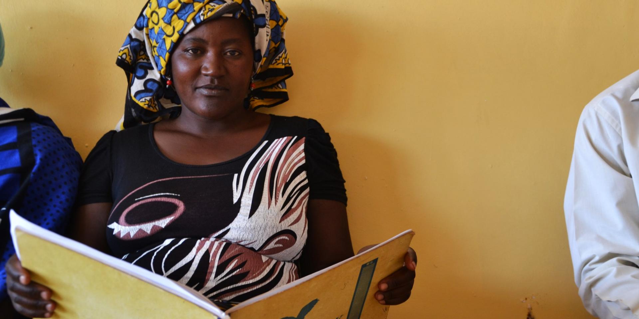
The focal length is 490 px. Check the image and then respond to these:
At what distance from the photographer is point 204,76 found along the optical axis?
1.12 metres

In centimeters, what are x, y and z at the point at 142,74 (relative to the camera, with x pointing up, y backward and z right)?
(21, -124, -45)

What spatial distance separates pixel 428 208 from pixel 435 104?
0.30 m

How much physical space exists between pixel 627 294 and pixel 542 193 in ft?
1.48

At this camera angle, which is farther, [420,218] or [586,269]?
[420,218]

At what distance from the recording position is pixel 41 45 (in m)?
1.33

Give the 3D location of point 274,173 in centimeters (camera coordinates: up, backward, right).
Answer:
(-3, -117, -11)

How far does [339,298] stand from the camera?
891 millimetres

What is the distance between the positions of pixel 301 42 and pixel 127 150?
0.56m

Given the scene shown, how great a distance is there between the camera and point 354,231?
142cm

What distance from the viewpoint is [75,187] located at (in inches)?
45.6

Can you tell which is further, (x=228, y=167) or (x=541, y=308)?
(x=541, y=308)

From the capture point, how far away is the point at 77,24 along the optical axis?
1.33 m

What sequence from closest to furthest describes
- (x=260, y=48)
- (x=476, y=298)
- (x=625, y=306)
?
(x=625, y=306) < (x=260, y=48) < (x=476, y=298)

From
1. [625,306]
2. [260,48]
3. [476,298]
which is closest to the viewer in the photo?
[625,306]

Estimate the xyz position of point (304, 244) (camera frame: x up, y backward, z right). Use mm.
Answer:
(-203, -1182, -36)

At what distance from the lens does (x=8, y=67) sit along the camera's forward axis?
133 centimetres

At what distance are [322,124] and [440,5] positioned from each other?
0.47 meters

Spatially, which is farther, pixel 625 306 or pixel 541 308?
pixel 541 308

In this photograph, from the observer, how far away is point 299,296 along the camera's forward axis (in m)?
0.81

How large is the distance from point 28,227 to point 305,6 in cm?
94

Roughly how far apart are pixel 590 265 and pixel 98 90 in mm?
1320

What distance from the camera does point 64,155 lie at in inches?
46.1
